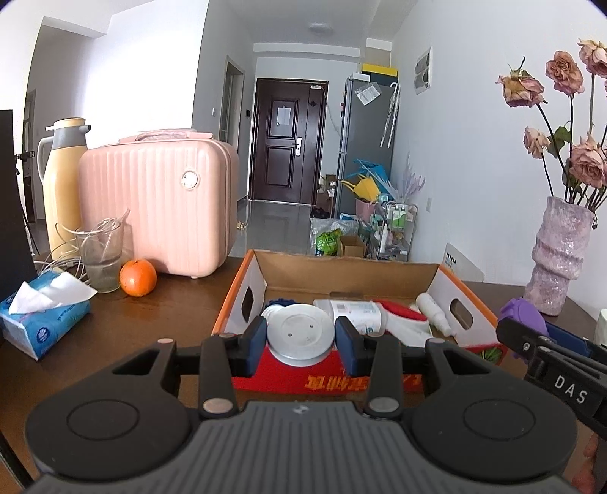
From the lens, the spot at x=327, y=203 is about 409.5 centimeters away.
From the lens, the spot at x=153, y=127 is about 237.2 centimeters away.
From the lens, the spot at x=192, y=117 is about 236.3 centimeters away.
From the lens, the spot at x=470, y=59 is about 106.5 centimeters away.
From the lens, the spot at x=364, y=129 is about 274.0 centimeters away.
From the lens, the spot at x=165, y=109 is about 230.8 centimeters away.
